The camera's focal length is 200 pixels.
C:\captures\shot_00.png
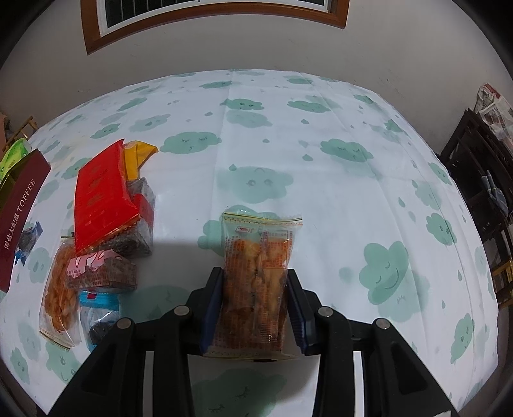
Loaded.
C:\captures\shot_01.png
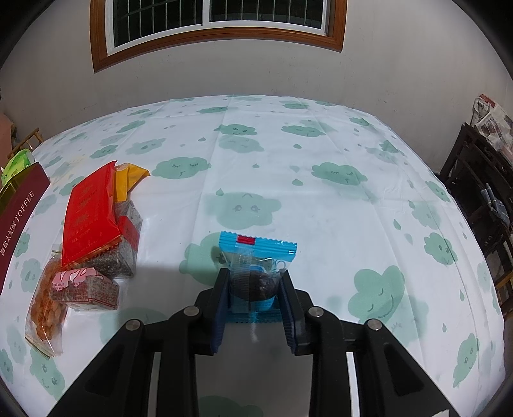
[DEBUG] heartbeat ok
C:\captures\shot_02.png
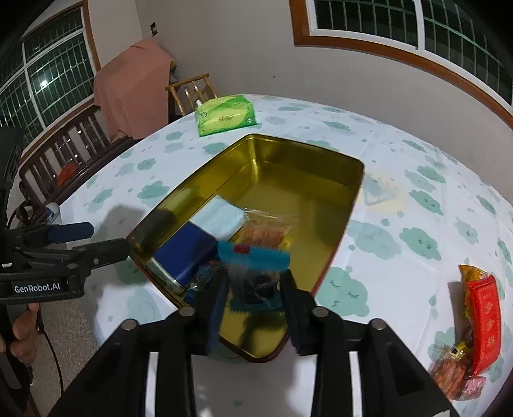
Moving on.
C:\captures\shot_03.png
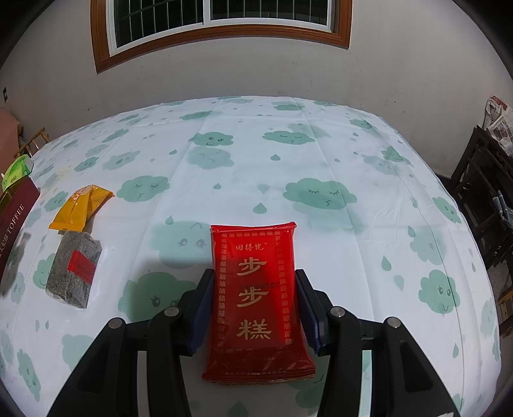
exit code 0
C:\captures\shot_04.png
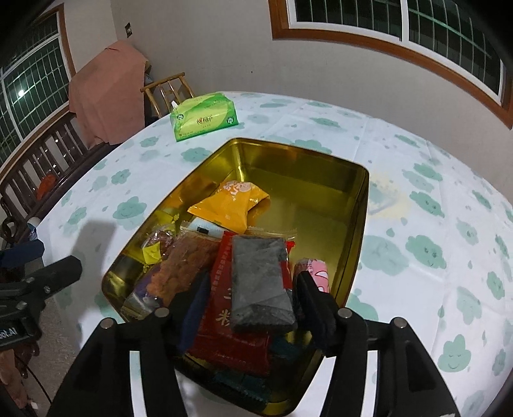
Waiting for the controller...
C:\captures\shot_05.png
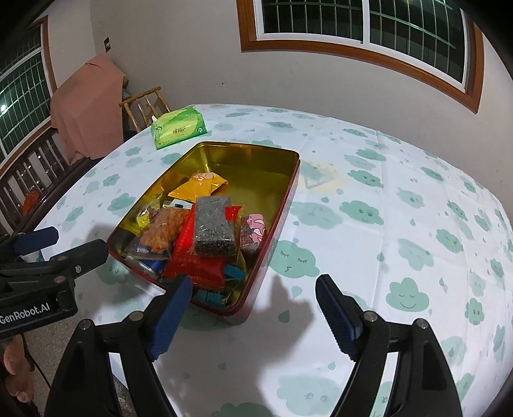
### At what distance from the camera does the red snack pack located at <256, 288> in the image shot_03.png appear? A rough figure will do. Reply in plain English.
Close to 0.11 m.

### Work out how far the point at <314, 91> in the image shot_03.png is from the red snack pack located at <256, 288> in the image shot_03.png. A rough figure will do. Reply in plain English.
My estimate is 1.15 m.

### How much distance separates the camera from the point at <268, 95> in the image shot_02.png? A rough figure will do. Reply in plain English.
About 0.59 m from the camera.

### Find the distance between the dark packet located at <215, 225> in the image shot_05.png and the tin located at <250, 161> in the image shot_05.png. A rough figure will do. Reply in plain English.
I'd say 0.17 m.

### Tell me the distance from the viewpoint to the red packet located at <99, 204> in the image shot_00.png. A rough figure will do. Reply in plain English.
It's about 0.11 m away.

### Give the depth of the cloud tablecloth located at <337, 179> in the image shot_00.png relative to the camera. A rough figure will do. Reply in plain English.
Somewhere near 0.18 m.

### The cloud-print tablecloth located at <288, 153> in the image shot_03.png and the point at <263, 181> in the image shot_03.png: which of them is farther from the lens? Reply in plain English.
The cloud-print tablecloth located at <288, 153> in the image shot_03.png is farther.

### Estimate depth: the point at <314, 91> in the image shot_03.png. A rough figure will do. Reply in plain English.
0.89 m, roughly.

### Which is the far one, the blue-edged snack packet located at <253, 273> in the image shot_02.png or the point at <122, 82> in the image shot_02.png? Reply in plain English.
the point at <122, 82> in the image shot_02.png

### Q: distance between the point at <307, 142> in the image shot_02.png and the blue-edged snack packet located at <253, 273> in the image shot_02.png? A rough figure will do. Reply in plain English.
~0.31 m

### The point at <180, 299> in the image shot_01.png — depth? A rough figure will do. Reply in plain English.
Somewhere near 0.12 m.

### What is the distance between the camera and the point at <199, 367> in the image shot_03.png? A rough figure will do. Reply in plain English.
0.09 m or so.

